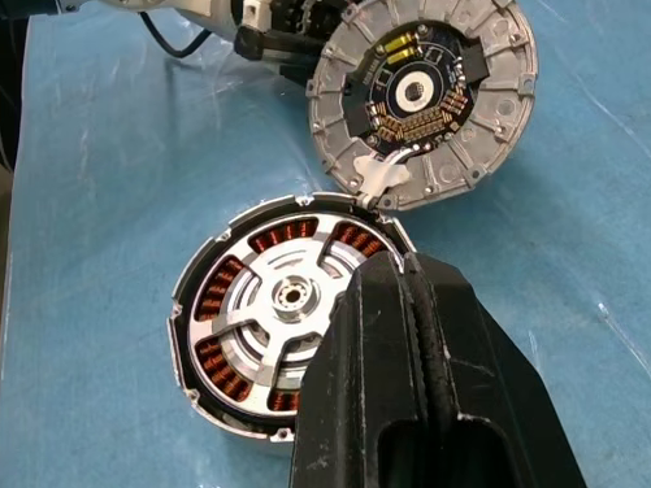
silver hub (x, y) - (282, 312)
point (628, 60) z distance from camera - 24.6 cm
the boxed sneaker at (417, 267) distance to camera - not found
